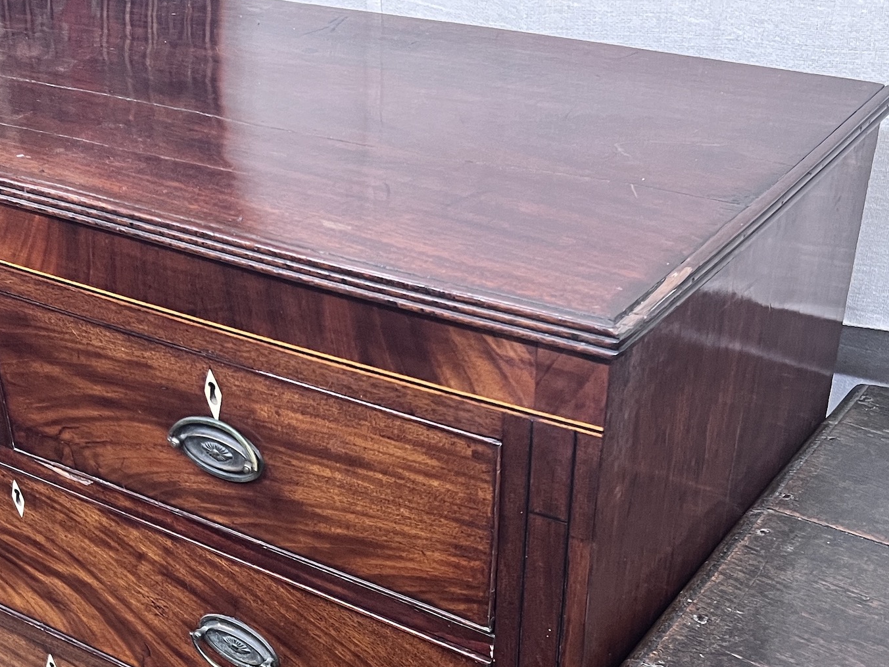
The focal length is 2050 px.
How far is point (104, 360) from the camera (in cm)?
189.6
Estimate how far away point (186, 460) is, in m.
1.895
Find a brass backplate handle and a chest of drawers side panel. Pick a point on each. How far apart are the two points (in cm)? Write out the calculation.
Brass backplate handle: pixel (217, 448), depth ≈ 185.5 cm
Chest of drawers side panel: pixel (716, 404), depth ≈ 178.5 cm
Gap in the image plane ≈ 43.6 cm
Depth gap = 185.5 - 178.5 = 7.0 cm
Distance = √(gap in the image plane² + depth gap²) = √(43.6² + 7.0²) = 44.2 cm
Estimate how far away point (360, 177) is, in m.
1.791
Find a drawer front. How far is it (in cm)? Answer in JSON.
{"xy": [119, 587], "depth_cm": 206.9}
